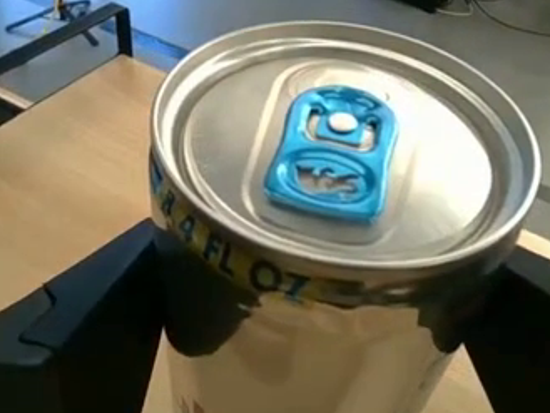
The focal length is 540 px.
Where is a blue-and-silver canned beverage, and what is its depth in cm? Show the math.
Location: (345, 156)
Opposite edges: (159, 234), (517, 234)
Apparent span = 517 − 159 = 358 px
Physical span ≈ 4.9 cm
Distance from the camera = focal length × physical span ÷ apparent span = 540 × 4.9 ÷ 358 = 7.4 cm
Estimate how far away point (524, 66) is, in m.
2.309
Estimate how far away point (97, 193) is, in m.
0.241
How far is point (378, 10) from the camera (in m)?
2.607
